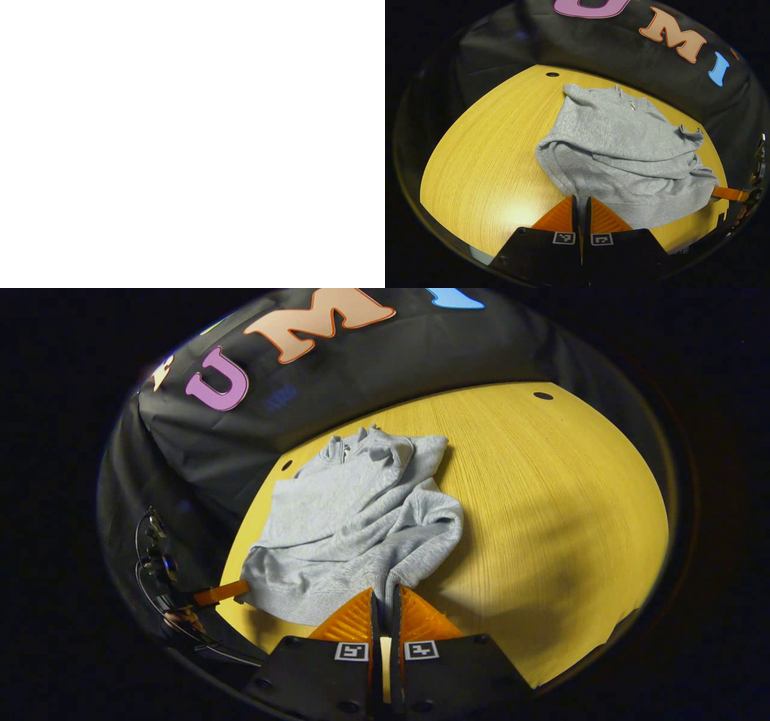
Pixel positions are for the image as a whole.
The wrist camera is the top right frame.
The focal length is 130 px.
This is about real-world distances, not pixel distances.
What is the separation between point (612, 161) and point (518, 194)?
0.539 feet

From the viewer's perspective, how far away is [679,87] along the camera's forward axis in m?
0.377

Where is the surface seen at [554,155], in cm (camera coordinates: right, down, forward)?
(-3.6, 1.9, 19.5)

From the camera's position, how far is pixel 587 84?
16.23 inches

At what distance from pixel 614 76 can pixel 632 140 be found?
0.391 metres

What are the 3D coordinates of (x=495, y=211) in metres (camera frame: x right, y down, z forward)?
(-0.125, 0.113, 0.136)

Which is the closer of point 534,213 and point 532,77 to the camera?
point 534,213

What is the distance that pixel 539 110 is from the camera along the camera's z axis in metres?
0.279

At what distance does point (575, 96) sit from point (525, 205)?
268 millimetres

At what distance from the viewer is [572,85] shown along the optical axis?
0.976 feet

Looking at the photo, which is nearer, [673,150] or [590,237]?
[590,237]

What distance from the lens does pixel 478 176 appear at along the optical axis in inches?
6.33

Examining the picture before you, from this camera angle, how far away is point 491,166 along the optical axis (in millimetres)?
178

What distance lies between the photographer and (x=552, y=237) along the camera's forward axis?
6.0 centimetres

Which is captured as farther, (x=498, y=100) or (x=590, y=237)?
(x=498, y=100)

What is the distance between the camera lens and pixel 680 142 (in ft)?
0.884

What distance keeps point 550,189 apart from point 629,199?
121 mm
